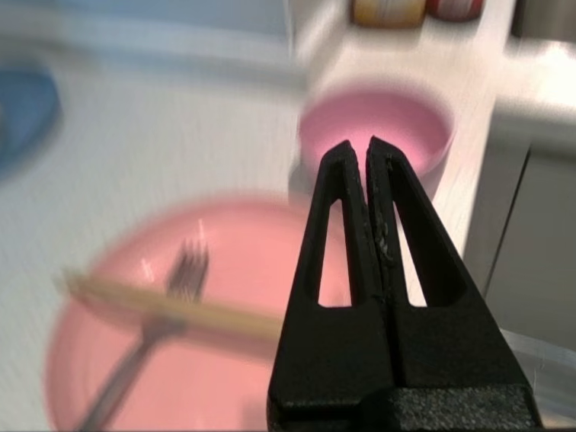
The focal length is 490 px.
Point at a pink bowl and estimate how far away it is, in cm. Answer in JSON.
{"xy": [390, 111], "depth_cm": 45.5}
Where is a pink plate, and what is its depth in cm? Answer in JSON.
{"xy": [200, 385], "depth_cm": 30.4}
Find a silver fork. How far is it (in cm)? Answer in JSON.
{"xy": [187, 275], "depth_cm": 36.0}
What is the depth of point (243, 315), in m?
0.322
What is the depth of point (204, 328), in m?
0.332
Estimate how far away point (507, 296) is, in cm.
66.7
